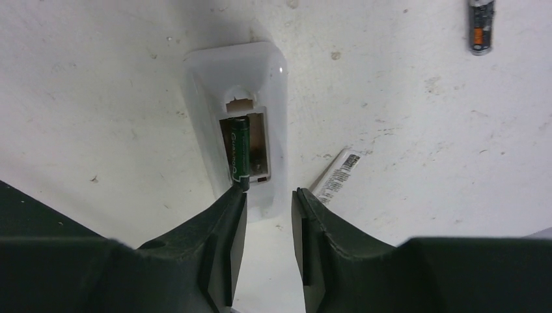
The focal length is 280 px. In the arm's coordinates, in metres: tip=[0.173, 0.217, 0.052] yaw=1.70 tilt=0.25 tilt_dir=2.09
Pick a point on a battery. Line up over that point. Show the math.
Battery: at (480, 22)
Where the gripper would land: (260, 164)
Gap right in the image ≈ 0.121 m
Gap up in the image ≈ 0.066 m
Image right, in the arm's axes = (cos(yaw), sin(yaw)) = (cos(1.70), sin(1.70)) = (-0.129, 0.992)
Image up, in the arm's axes = (-sin(yaw), cos(yaw)) = (-0.992, -0.129)
Move = gap right × image right + gap up × image up = 0.121 × (-0.129, 0.992) + 0.066 × (-0.992, -0.129) = (-0.081, 0.112) m
Goal = tip + move = (0.173, 0.217) + (-0.081, 0.112) = (0.092, 0.329) m
Length of the move = √((-0.081)² + 0.112²) = 0.138 m
Lined up before moving (within 0.02 m)? 0.138 ≥ 0.02, so no
